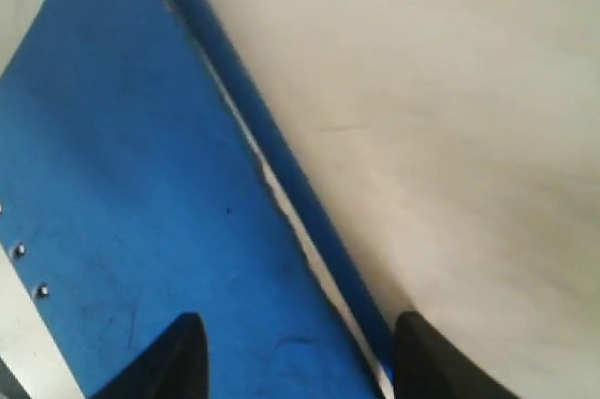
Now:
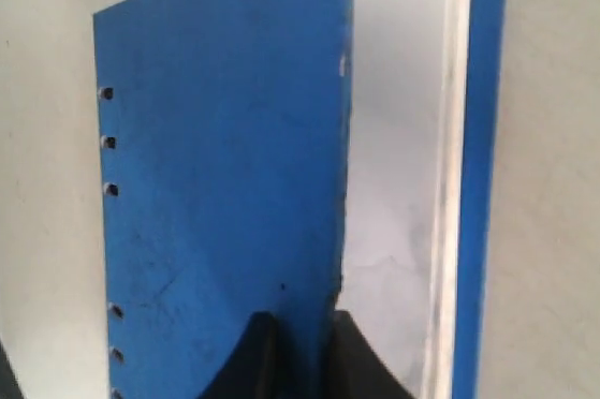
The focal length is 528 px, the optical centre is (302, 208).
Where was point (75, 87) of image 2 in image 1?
out of view
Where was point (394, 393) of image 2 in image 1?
on the gripper
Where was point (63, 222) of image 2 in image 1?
out of view
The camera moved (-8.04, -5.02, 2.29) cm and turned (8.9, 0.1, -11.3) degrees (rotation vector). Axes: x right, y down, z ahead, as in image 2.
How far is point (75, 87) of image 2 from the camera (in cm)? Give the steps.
In image 1: out of view, so can't triangulate
Depth ~ 27.1 cm
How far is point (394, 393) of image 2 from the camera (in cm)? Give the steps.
In image 1: it moves with the camera, so can't triangulate
Depth ~ 8.3 cm
